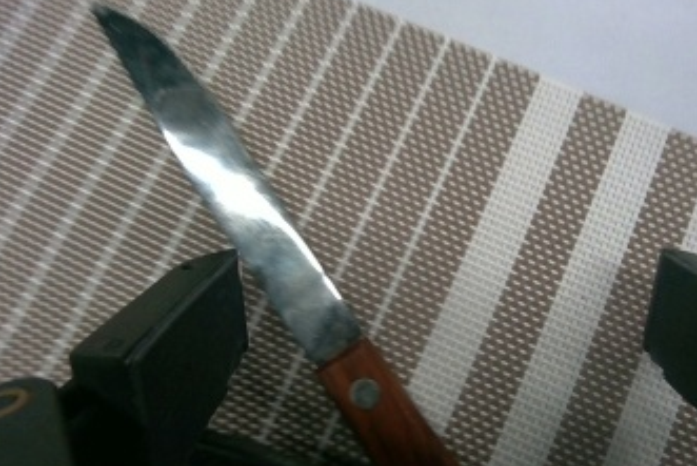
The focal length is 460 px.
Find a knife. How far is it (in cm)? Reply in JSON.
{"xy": [415, 464], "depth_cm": 9.3}
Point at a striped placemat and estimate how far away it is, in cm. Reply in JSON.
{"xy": [489, 195], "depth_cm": 10.8}
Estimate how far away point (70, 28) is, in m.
0.116
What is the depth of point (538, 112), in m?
0.112
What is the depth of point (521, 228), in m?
0.107
